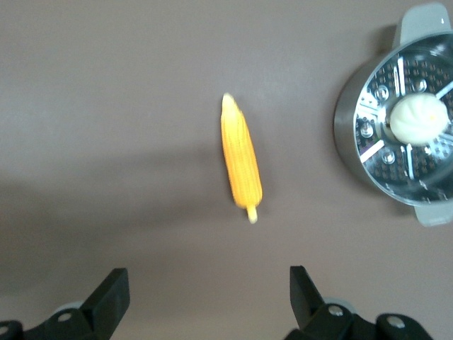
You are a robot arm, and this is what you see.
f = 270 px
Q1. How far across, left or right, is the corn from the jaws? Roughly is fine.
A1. Probably 3 cm to the right.

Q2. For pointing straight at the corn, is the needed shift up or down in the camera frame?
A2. Up.

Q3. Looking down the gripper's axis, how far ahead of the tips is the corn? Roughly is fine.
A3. Estimated 27 cm.

